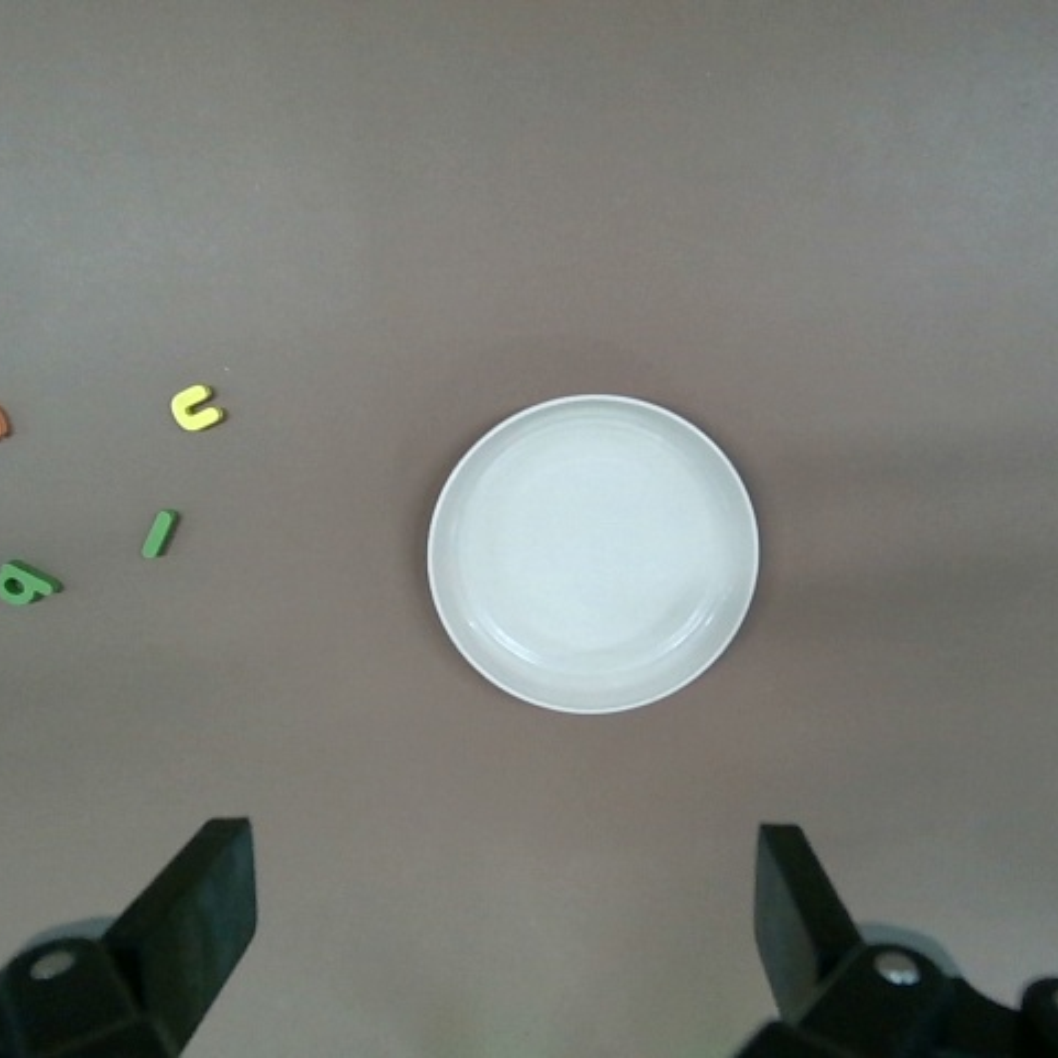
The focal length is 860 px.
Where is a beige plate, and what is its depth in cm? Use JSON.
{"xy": [591, 554], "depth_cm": 53.0}
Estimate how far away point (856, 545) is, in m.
0.536
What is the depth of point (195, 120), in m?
0.465
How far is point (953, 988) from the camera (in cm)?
10.2
